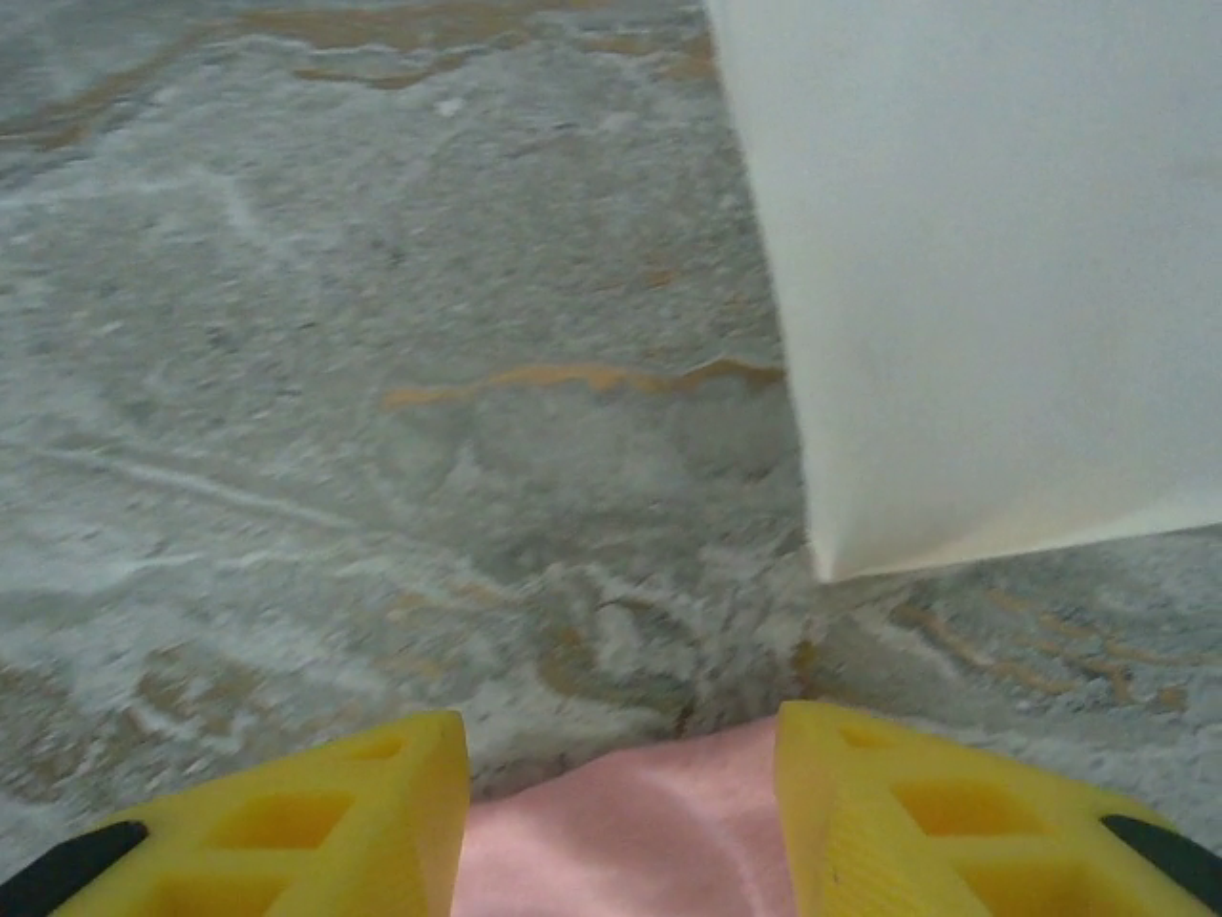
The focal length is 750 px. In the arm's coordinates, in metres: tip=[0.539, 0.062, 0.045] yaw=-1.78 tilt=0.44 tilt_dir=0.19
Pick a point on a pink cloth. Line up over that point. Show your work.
Pink cloth: pixel (663, 830)
Going straight down, the gripper lands at: (647, 682)
Error right in the picture: about 0.002 m
Error up in the picture: about -0.024 m
Picture right, in the arm's axes = (cos(yaw), sin(yaw)) = (cos(-1.78), sin(-1.78)) = (-0.208, -0.978)
Picture up, in the arm's axes = (-sin(yaw), cos(yaw)) = (0.978, -0.208)
Move = error right * picture right + error up * picture up = 0.002 * (-0.208, -0.978) + (-0.024) * (0.978, -0.208) = (-0.024, 0.003) m
Target = tip + move = (0.539, 0.062) + (-0.024, 0.003) = (0.515, 0.065) m
Distance to move = sqrt((-0.024)^2 + 0.003^2) = 0.024 m
Lined up before moving (within 0.02 m)? 0.024 >= 0.02, so no
